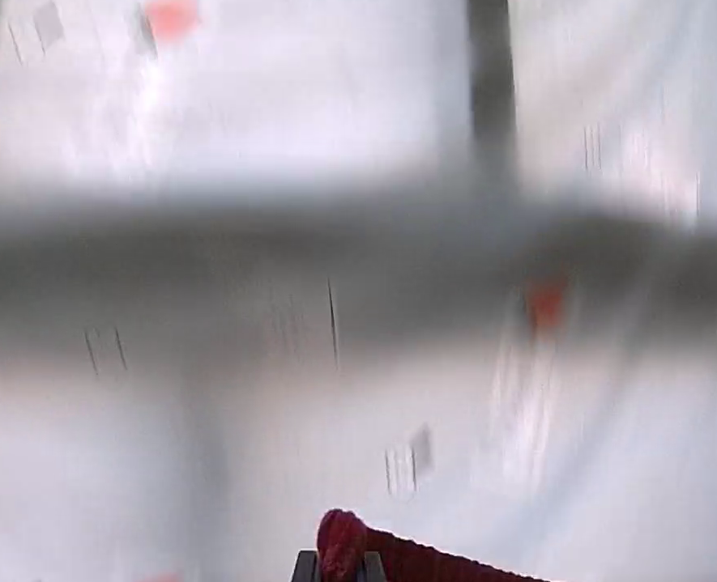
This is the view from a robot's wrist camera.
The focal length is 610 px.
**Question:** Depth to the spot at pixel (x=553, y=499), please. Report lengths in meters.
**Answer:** 0.655

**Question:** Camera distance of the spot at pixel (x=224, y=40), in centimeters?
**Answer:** 56.7

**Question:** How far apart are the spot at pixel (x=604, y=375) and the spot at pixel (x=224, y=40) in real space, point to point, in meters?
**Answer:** 0.554

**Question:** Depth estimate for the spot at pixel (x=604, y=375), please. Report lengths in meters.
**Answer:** 0.673

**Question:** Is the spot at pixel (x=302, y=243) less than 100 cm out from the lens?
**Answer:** Yes.

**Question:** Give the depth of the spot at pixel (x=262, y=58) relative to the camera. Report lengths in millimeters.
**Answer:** 576

